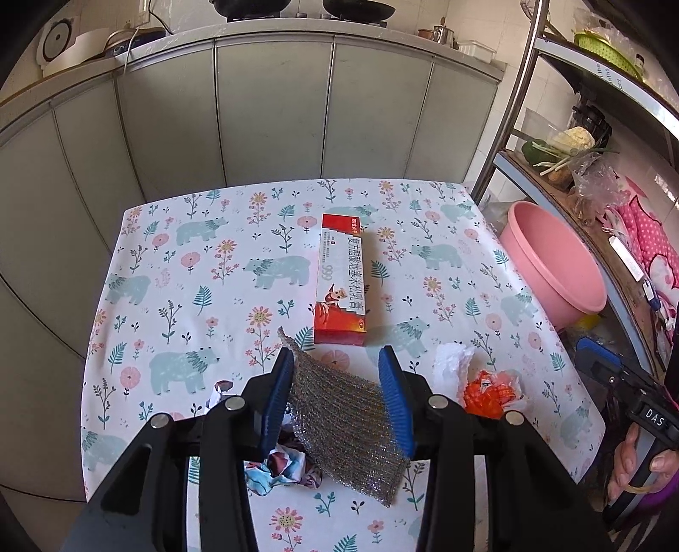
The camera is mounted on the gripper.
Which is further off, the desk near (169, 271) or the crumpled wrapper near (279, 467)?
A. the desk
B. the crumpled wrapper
A.
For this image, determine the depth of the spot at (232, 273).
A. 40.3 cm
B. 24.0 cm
B.
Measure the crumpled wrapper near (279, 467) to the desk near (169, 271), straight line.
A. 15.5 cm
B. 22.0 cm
B.
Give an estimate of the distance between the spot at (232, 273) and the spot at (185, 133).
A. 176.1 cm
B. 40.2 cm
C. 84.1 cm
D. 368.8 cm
C.
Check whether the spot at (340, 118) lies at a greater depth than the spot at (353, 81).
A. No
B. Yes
B.
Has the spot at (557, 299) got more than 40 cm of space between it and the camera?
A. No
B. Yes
A.
